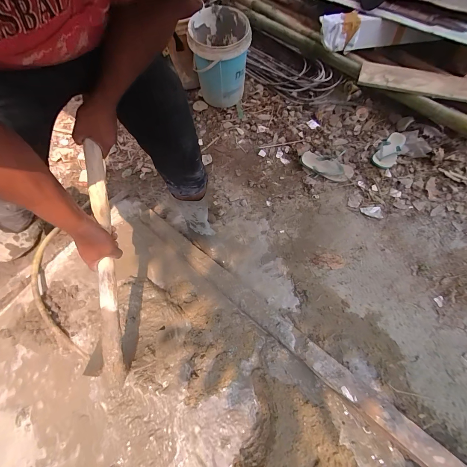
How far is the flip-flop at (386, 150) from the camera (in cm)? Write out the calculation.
Edge pixels: (401, 133), (379, 167)
Physical size ~ 21.0 cm
Size in the image = sqrt((401 - 379)**2 + (167 - 133)**2) = 40 px
Focal length ~ 250 px
Distance from the camera = focal length * physical size / size in the image = 250 * 21.0 / 40 = 131.2 cm
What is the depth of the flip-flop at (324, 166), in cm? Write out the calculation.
Edge pixels: (302, 154), (351, 178)
Physical size ~ 27.6 cm
Size in the image = sqrt((351 - 302)**2 + (178 - 154)**2) = 55 px
Distance from the camera = focal length * physical size / size in the image = 250 * 27.6 / 55 = 125.5 cm
